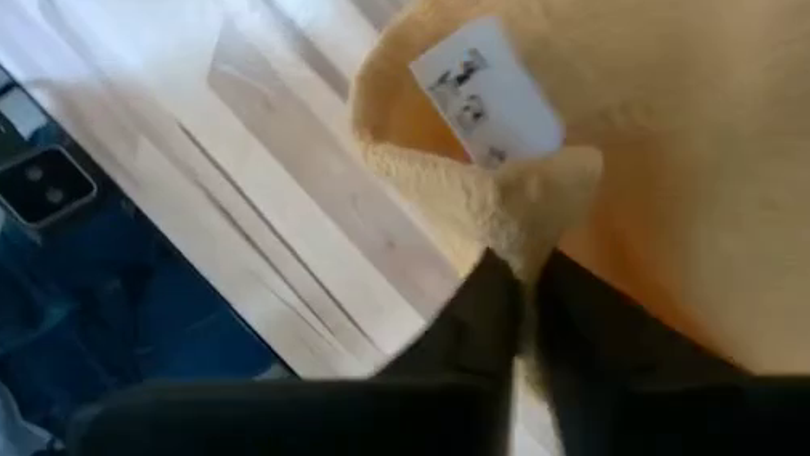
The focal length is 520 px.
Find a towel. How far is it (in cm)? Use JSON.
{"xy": [749, 31], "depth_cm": 8.5}
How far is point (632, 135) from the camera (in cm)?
10.6
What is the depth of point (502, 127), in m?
0.111
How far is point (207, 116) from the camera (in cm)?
22.2
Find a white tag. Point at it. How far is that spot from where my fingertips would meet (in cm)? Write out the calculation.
Where the fingertips would meet: pixel (525, 271), depth ≈ 10.9 cm
White tag: pixel (481, 89), depth ≈ 11.0 cm
Ahead = object depth − fingertip depth = 11.0 − 10.9 = 0.1 cm
Right of the fingertips ≈ -0.9 cm
Down from the fingertips ≈ -3.9 cm
Distance = √(ahead² + right² + down²) = √(0.1² + (-0.9)² + (-3.9)²) = 4.0 cm
